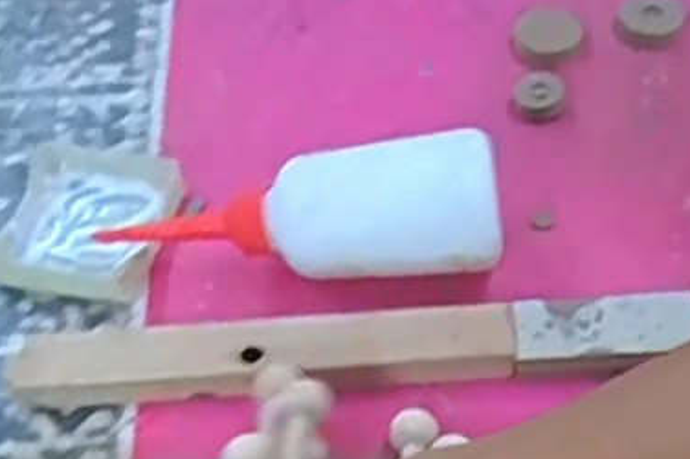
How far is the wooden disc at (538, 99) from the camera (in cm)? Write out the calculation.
Endpoints: (511, 96), (566, 96)
Real size ≈ 2.8 cm
Size in the image = 566 - 511 = 55 px
Focal length ≈ 1120 px
Distance = focal length * real size / size in the image = 1120 * 2.8 / 55 = 57.0 cm
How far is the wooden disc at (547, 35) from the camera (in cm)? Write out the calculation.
Endpoints: (510, 35), (584, 35)
Real size ≈ 3.9 cm
Size in the image = 584 - 510 = 74 px
Distance = focal length * real size / size in the image = 1120 * 3.9 / 74 = 59.0 cm
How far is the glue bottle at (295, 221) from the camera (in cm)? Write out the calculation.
Endpoints: (92, 239), (498, 195)
Real size ≈ 18.0 cm
Size in the image = sqrt((498 - 92)^2 + (239 - 195)^2) = 408 px
Distance = focal length * real size / size in the image = 1120 * 18.0 / 408 = 49.4 cm
